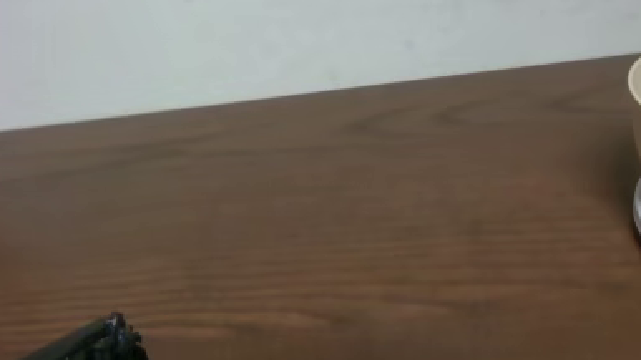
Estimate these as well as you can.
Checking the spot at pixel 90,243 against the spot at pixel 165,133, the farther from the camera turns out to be the spot at pixel 165,133.
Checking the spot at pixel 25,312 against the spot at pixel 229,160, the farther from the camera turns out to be the spot at pixel 229,160.
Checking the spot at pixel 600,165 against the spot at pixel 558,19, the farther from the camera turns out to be the spot at pixel 558,19.
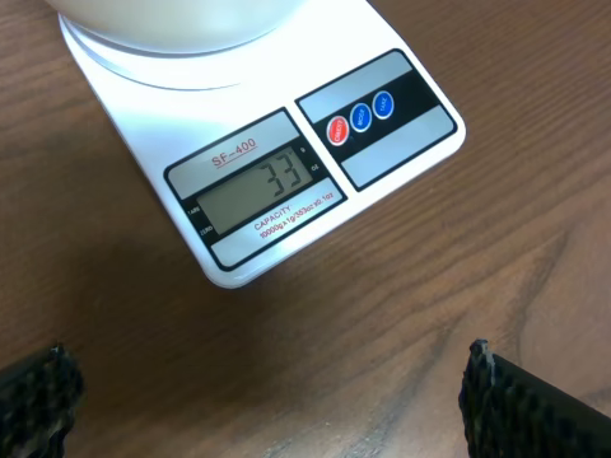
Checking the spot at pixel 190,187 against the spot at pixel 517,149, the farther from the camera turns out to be the spot at pixel 517,149.
